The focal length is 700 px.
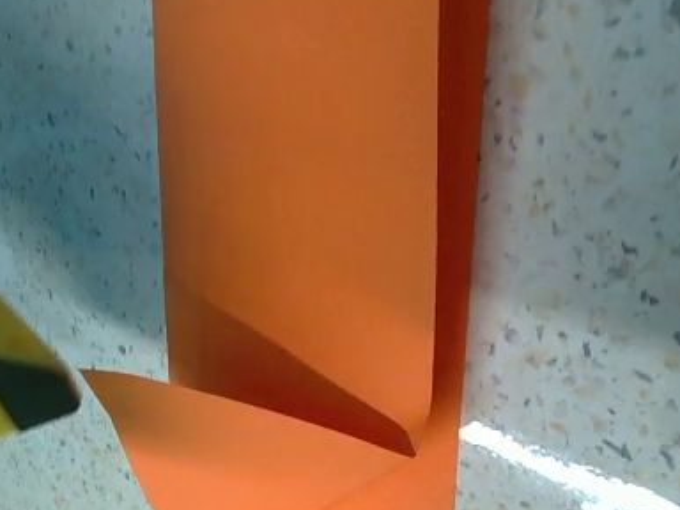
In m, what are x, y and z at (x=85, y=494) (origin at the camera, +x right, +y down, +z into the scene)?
(-0.095, 0.090, 0.259)

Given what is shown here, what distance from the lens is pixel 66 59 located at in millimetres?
215

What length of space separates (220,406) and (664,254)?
10.2cm

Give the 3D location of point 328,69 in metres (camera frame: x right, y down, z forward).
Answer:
(-0.002, -0.036, 0.140)

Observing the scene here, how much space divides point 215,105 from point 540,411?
101mm

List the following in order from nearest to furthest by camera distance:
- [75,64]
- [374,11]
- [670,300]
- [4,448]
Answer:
[670,300] < [374,11] < [75,64] < [4,448]

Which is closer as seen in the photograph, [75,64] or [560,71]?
[560,71]

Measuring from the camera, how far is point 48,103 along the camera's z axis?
22.7 centimetres

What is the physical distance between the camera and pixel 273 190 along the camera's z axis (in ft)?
0.51

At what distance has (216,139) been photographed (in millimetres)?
168

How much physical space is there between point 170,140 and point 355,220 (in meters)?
0.07

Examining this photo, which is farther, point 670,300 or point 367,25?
point 367,25

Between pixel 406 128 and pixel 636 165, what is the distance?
0.139 ft

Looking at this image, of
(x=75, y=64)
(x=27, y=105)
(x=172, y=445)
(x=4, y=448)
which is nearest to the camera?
(x=172, y=445)

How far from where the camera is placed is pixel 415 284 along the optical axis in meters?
0.13

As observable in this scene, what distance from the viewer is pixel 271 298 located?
0.16m

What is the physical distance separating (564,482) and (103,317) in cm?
15.9

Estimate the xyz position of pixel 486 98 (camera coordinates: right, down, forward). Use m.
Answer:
(0.025, -0.027, 0.120)

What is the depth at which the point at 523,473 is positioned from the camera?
0.408 ft

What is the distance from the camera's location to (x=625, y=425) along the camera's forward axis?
10.9 centimetres

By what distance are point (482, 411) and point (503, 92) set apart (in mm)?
58

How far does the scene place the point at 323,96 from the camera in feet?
0.47

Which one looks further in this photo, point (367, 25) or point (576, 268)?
point (367, 25)
